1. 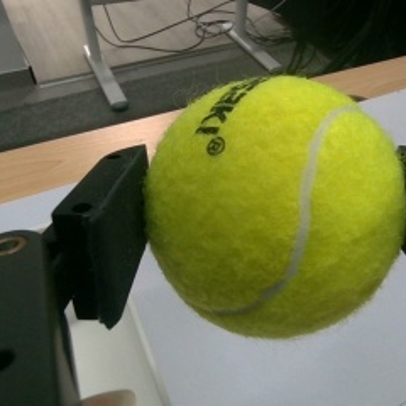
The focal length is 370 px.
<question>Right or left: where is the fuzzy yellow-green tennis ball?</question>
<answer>right</answer>
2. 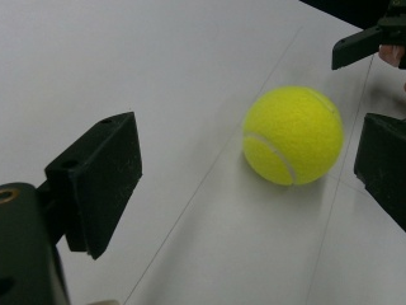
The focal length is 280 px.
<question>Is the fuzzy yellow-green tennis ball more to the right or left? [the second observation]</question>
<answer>right</answer>
